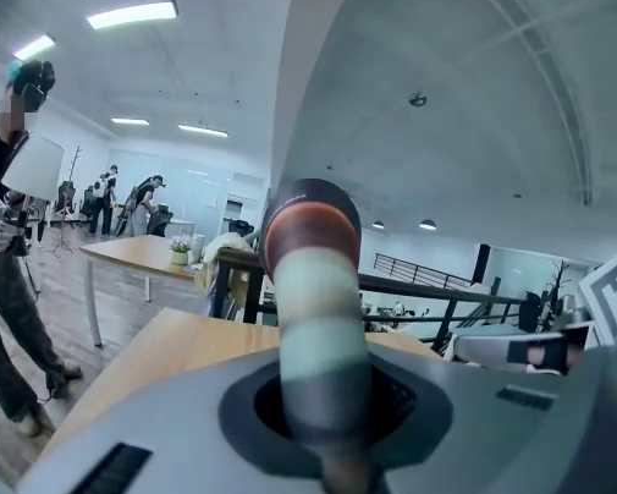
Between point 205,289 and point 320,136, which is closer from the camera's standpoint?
point 205,289

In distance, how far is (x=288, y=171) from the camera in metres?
6.338

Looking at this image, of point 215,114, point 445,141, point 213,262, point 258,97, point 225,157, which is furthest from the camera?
point 225,157

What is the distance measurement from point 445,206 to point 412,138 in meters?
3.046

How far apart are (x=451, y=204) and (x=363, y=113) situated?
4004 mm

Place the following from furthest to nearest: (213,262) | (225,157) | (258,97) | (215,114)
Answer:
1. (225,157)
2. (215,114)
3. (258,97)
4. (213,262)

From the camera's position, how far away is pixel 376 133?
3178 mm

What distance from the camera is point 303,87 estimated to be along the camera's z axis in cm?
113.0

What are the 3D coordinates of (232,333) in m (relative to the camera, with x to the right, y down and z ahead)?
(-0.275, 0.308, 0.606)

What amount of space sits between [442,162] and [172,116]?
7.010m

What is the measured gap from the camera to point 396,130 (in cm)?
287.0

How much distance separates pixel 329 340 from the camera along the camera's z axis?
0.238ft

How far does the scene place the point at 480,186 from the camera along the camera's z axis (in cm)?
329.0

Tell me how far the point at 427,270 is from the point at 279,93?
21.295ft

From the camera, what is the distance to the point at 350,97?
246.5 centimetres

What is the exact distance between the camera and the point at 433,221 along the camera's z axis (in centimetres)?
521.1

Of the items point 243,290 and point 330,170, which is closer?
point 243,290

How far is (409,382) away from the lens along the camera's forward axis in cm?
5.8

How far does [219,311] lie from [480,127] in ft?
12.970

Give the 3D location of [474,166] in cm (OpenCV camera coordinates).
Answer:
(346.3, -172.0, 280.6)

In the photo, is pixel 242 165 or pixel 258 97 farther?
pixel 242 165

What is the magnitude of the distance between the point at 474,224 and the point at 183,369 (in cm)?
709.6

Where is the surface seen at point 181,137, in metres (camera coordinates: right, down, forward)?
(-3.878, -3.266, 4.526)
